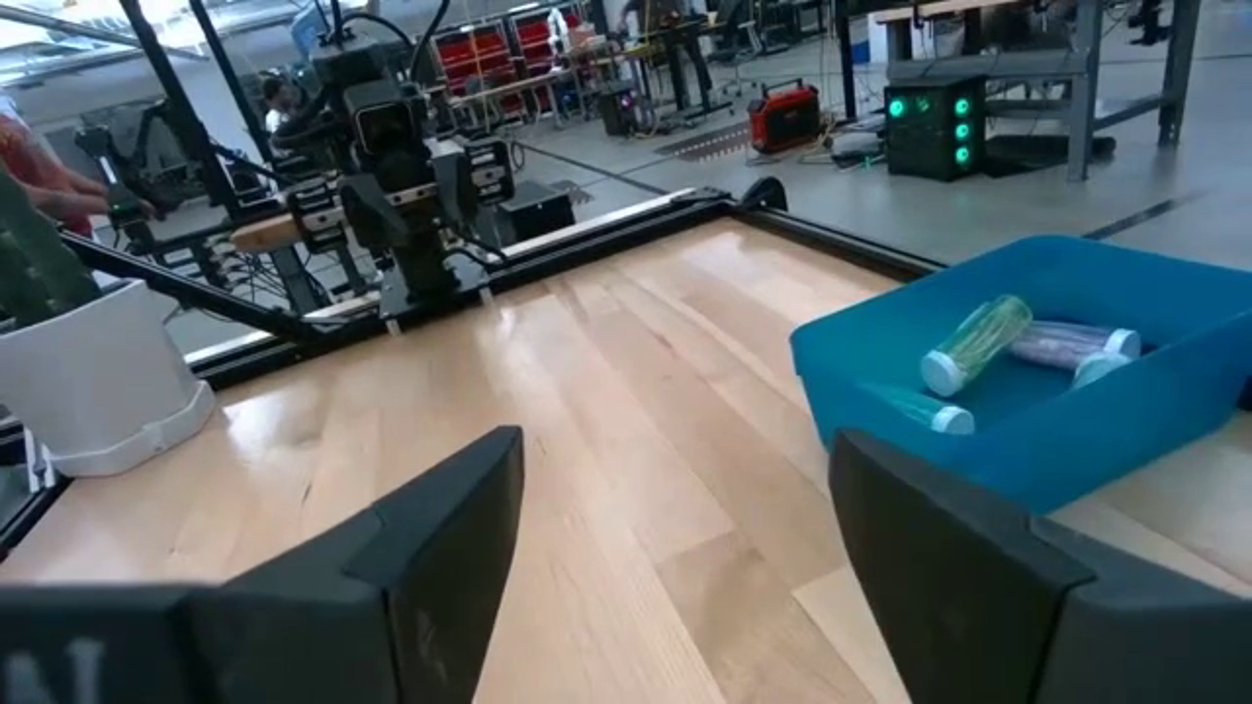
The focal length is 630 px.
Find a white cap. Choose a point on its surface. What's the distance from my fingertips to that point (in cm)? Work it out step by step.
Where the fingertips would meet: pixel (685, 459), depth ≈ 10.9 cm
White cap: pixel (941, 372), depth ≈ 36.3 cm
Forward = object depth - fingertip depth = 36.3 - 10.9 = 25.4 cm
Right of the fingertips ≈ 17.2 cm
Down from the fingertips ≈ -0.6 cm
Straight-line distance = sqrt(forward^2 + right^2 + down^2) = sqrt(25.4^2 + 17.2^2 + (-0.6)^2) = 30.7 cm
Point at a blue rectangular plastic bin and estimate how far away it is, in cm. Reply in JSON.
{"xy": [1063, 439], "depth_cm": 25.8}
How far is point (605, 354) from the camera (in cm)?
53.7
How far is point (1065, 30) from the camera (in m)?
2.81
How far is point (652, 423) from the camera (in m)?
0.43
